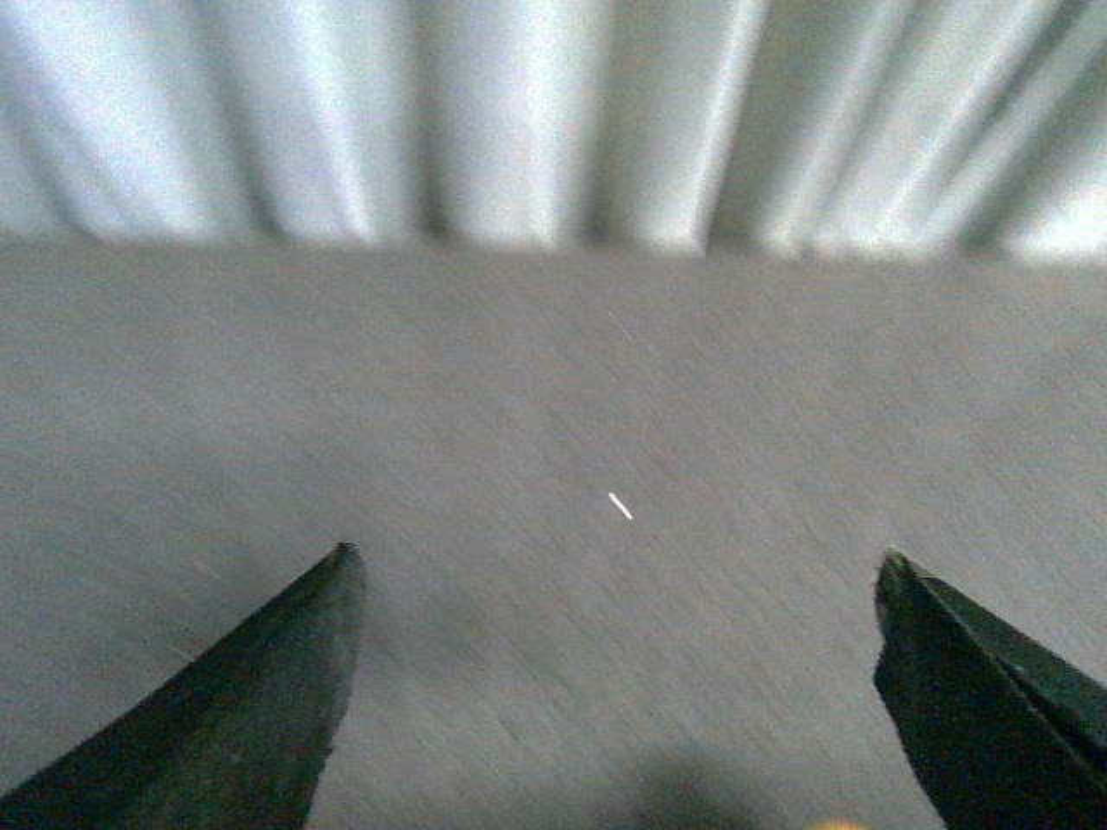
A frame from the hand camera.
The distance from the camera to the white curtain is 474 millimeters.
